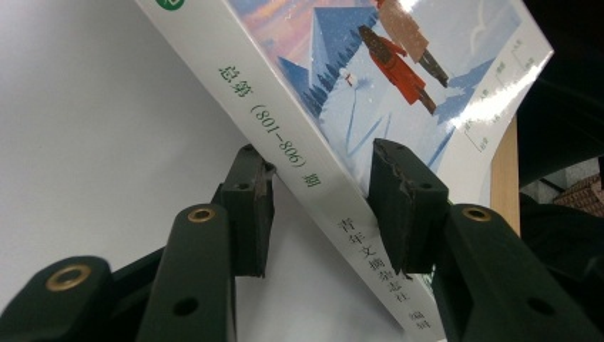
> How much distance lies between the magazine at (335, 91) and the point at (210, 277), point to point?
Around 3.3 in
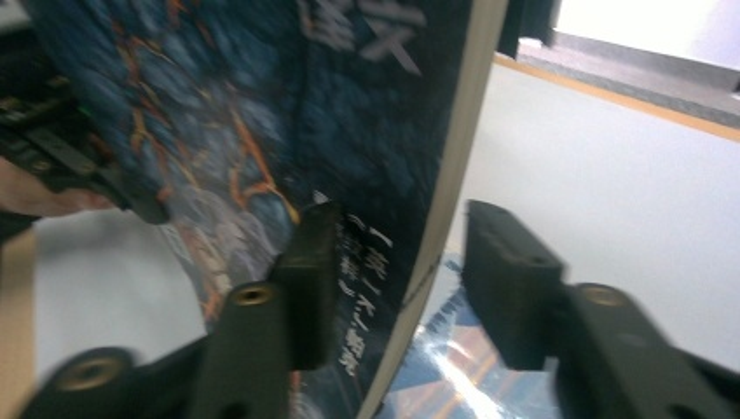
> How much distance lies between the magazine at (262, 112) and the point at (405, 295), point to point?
Around 2.9 in
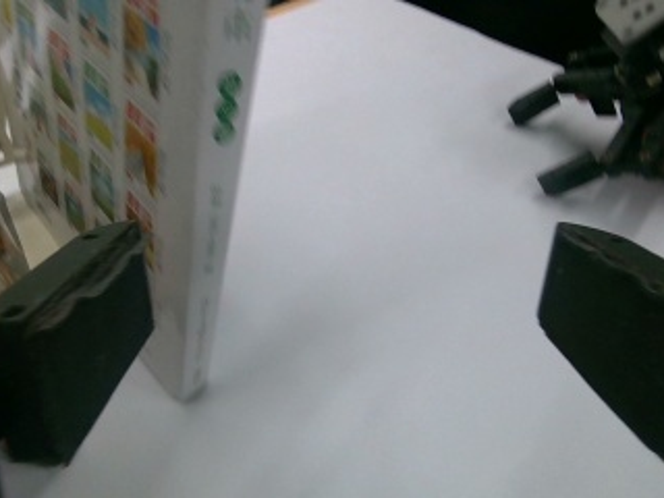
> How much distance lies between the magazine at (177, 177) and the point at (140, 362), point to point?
Around 5.0 in
